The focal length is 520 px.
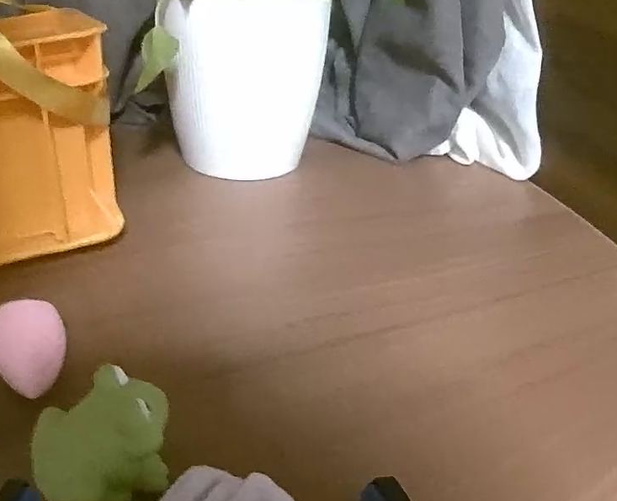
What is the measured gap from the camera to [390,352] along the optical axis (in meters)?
0.269

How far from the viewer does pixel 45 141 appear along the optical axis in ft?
0.861

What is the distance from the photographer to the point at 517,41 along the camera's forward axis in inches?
18.65

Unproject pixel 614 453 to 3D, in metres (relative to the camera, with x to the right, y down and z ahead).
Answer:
(0.172, 0.097, 0.231)

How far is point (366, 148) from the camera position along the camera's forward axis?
0.500 m

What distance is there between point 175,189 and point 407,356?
225 millimetres

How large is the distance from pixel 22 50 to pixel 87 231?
4.86 inches

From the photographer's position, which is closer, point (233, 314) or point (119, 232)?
point (233, 314)

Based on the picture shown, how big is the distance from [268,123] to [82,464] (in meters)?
0.299

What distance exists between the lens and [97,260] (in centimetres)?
30.4

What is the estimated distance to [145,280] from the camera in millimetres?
292

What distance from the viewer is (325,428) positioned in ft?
0.725

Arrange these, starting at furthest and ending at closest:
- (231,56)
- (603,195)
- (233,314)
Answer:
(603,195), (231,56), (233,314)

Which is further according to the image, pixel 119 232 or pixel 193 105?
pixel 193 105

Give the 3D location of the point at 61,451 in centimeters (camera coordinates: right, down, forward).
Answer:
(-8.9, 7.2, 16.3)

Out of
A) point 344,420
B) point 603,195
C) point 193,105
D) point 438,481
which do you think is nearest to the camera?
point 438,481

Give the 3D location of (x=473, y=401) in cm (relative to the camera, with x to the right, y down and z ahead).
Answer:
(8.6, 7.2, 24.8)

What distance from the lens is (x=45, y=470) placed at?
162 millimetres

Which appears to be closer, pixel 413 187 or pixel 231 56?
pixel 231 56

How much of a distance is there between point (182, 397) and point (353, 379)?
0.084 meters

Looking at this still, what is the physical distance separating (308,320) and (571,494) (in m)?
0.167

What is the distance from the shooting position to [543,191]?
508 millimetres

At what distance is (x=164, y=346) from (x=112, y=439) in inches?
3.54
